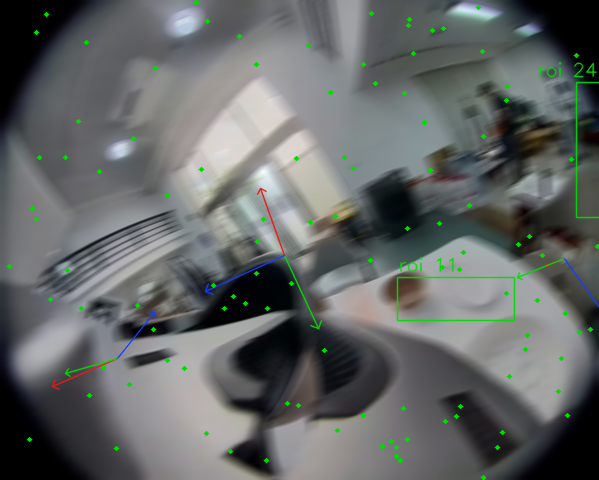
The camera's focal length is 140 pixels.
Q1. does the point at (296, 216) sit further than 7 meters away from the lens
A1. No

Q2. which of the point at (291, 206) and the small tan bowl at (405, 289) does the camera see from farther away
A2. point at (291, 206)

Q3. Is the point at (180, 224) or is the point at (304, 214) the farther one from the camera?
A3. point at (180, 224)

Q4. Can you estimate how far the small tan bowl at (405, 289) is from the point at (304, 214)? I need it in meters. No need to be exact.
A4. 3.3

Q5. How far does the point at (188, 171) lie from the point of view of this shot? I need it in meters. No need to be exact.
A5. 3.9

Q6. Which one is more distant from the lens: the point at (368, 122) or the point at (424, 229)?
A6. point at (368, 122)

